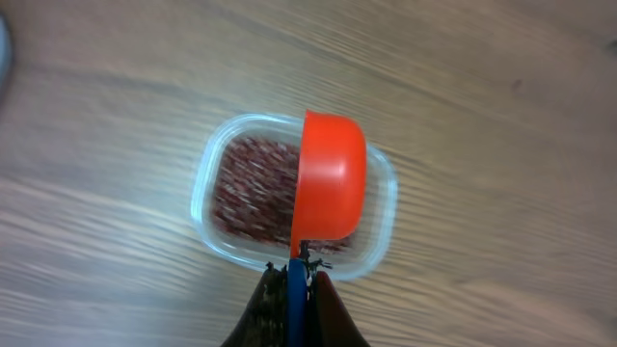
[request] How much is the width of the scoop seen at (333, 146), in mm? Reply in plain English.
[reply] The width across the scoop seen at (333, 146) works out to 29 mm.
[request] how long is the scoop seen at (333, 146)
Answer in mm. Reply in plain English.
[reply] Based on the photo, the length of the scoop seen at (333, 146) is estimated at 55 mm.
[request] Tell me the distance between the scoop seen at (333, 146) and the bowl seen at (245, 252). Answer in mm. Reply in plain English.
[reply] The bowl seen at (245, 252) lies at a distance from the scoop seen at (333, 146) of about 136 mm.
